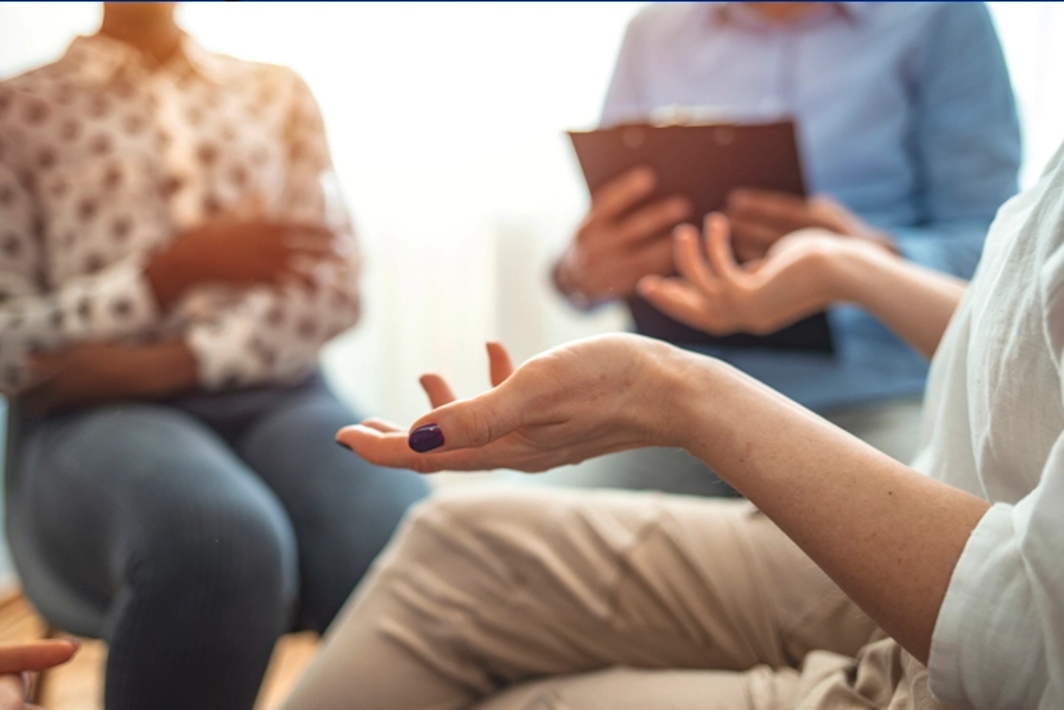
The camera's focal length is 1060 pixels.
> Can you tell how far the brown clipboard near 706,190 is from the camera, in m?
Roughly 1.168 metres from the viewpoint.
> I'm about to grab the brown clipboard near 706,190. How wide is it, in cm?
About 24.5 centimetres, judging by the image.
